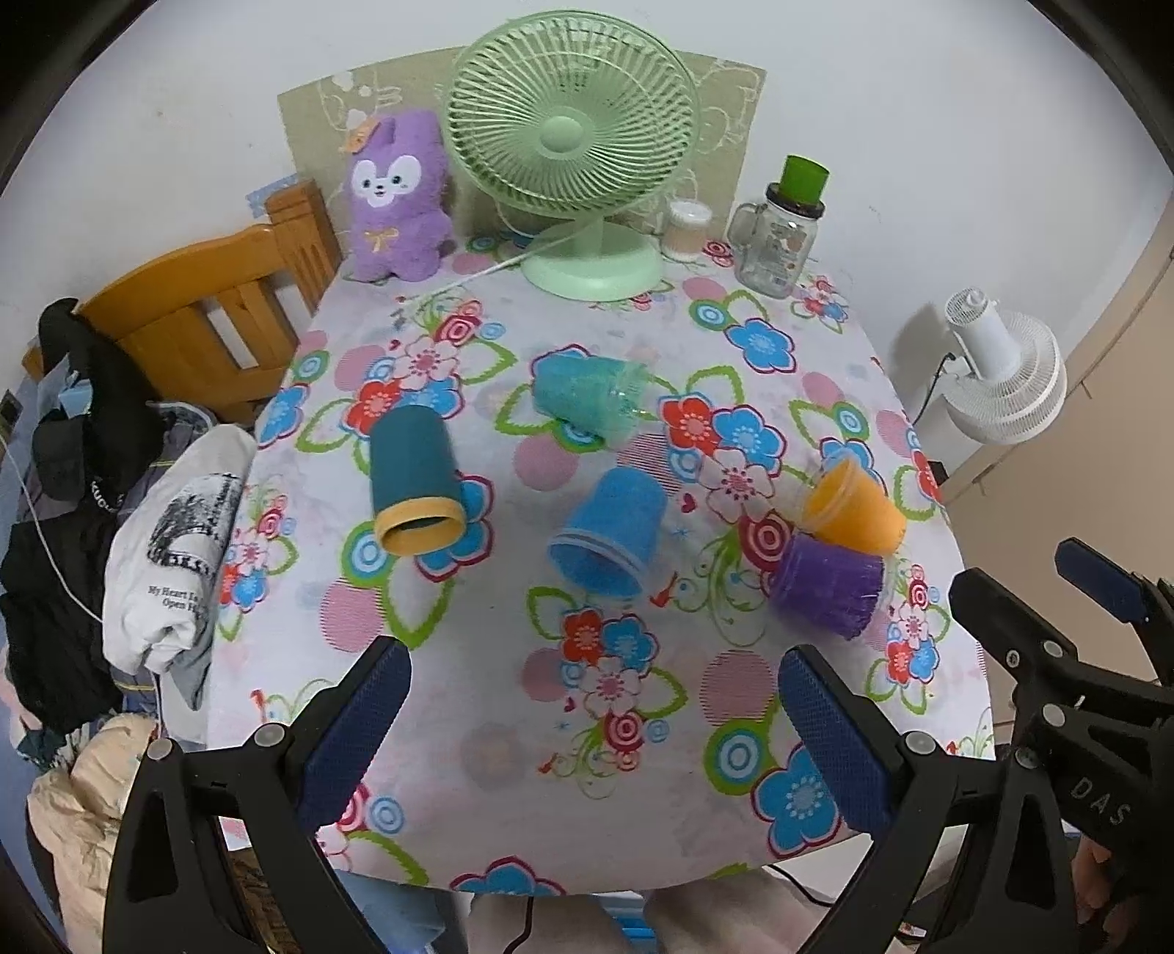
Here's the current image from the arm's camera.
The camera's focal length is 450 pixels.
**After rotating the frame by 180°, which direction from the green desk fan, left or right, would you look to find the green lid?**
Left.

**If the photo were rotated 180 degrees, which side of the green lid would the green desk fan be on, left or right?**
Right.

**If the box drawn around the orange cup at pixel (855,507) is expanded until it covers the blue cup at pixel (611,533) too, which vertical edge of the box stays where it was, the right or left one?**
Right.

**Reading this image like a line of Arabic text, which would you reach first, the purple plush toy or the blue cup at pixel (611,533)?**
The blue cup.

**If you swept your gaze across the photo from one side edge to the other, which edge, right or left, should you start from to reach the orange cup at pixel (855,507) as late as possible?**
Left.

